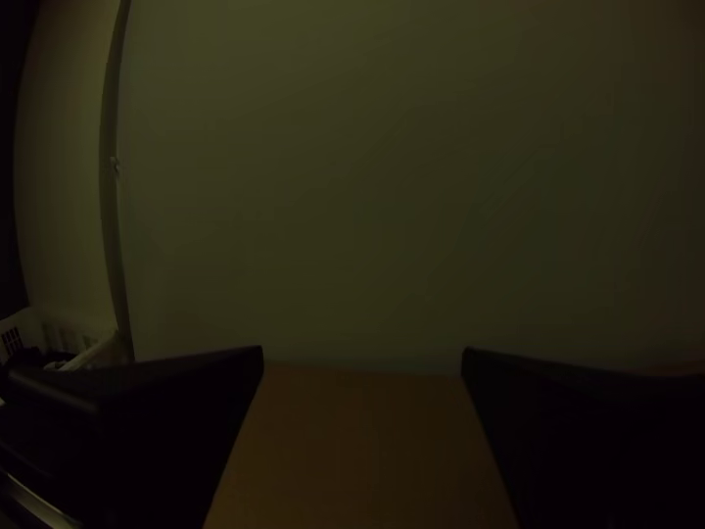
<question>please estimate depth for the point at [513, 160]
[m]</question>
<answer>About 0.530 m from the camera.</answer>
<question>What's the range from the camera to the point at [100, 168] in m?</question>
<answer>Maybe 0.616 m.</answer>
<question>Range to the point at [232, 57] in m?</question>
<answer>Its depth is about 0.535 m.</answer>
<question>Can you tell how far the point at [267, 22] is from the camera in m?</question>
<answer>About 0.512 m.</answer>
<question>How distant is the point at [267, 22] from the point at [485, 246] in m?</question>
<answer>That's roughly 0.594 m.</answer>
<question>How much distance separates the camera from the point at [485, 246] in m?</question>
<answer>0.573 m, roughly.</answer>
<question>Judge whether the point at [503, 194] lies more than 0.3 m away from the camera. Reply YES or NO.</question>
<answer>YES.</answer>
<question>The point at [399, 151] is how far from the camera in m?</question>
<answer>Roughly 0.551 m.</answer>
